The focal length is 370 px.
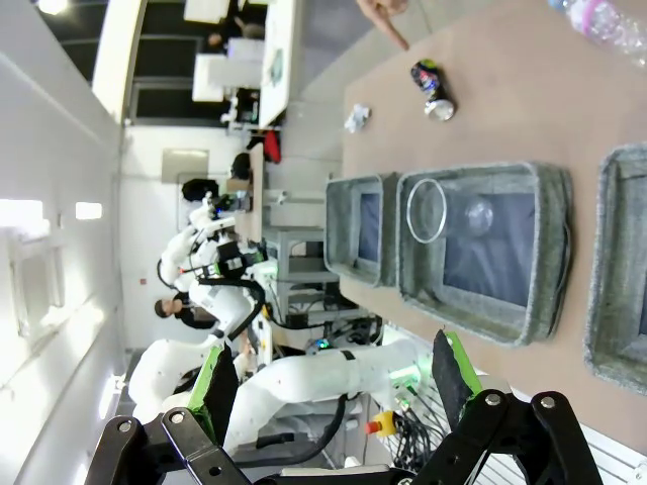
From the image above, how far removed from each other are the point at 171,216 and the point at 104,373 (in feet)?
9.222

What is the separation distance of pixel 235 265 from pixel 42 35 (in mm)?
2718

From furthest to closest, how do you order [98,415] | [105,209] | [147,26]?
[147,26]
[105,209]
[98,415]

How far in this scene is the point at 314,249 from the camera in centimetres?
280.5

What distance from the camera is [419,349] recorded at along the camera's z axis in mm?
924

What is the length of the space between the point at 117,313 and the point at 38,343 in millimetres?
3002

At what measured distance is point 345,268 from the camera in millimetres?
902

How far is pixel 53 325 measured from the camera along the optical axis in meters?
2.542

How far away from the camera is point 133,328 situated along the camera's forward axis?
5621 millimetres

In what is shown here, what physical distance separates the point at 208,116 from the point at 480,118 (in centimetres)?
608.3

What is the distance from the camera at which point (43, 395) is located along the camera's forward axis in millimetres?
2093

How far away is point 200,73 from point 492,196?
5.263 meters

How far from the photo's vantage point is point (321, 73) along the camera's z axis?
3504mm

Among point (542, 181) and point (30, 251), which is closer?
point (542, 181)

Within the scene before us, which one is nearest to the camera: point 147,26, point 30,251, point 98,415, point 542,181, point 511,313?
point 542,181

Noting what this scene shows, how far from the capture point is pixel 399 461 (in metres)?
0.939

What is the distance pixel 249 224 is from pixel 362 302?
1537mm

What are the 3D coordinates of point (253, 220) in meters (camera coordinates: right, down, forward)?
(-0.418, -0.183, 2.266)

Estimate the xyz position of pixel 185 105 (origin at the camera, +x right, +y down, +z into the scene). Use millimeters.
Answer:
(-2283, -2441, 5665)

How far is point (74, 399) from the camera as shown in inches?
108.41

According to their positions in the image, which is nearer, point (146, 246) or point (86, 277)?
point (86, 277)

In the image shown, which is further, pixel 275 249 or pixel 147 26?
pixel 147 26

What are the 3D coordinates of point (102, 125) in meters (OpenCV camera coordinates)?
(-2.877, -1.643, 4.120)
